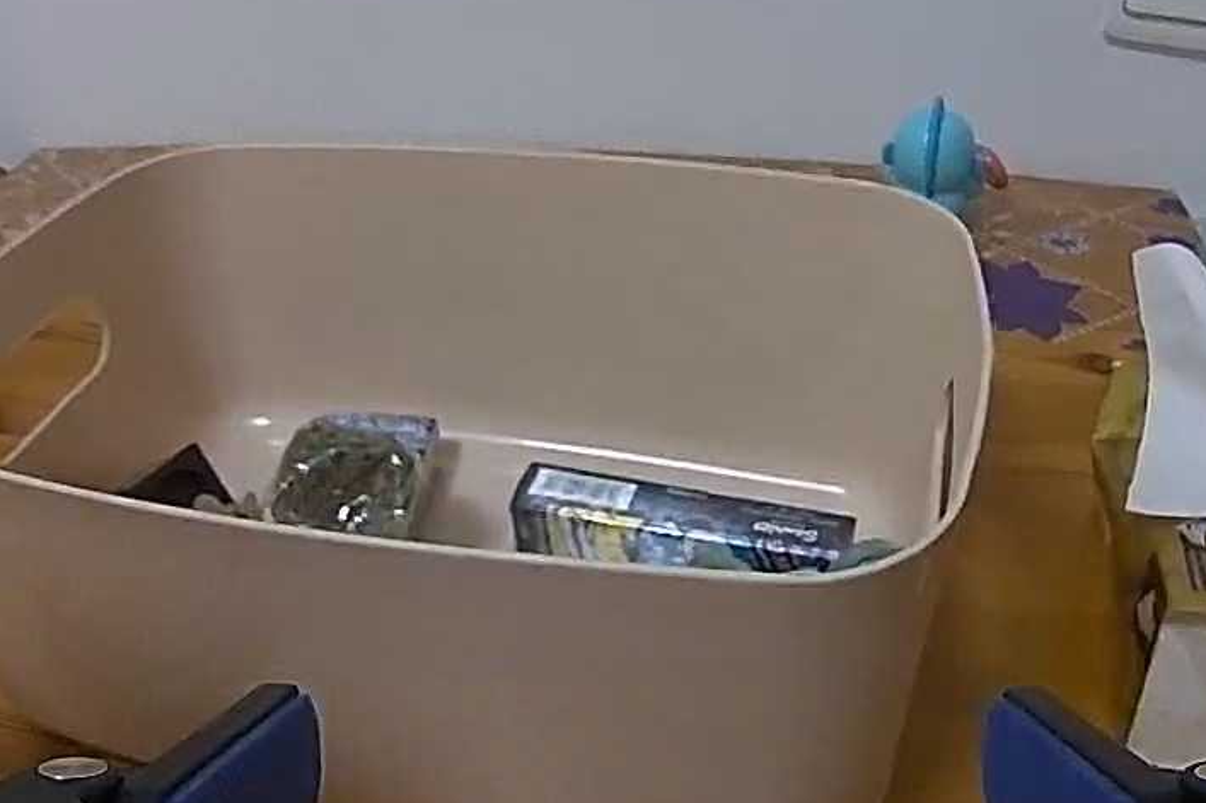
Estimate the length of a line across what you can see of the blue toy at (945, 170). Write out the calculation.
Real size ~ 5.4 cm
Endpoints: (902, 119), (970, 200)
Apparent size = sqrt((970 - 902)**2 + (200 - 119)**2) = 106 px
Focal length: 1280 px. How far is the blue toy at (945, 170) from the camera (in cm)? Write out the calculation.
Distance = focal length * real size / apparent size = 1280 * 5.4 / 106 = 65.2 cm
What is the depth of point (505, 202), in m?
0.428
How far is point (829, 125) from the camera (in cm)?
71.5
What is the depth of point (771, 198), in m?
0.408
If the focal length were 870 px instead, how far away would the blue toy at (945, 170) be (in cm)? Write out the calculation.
Distance = focal length * real size / apparent size = 870 * 5.4 / 106 = 44.3 cm
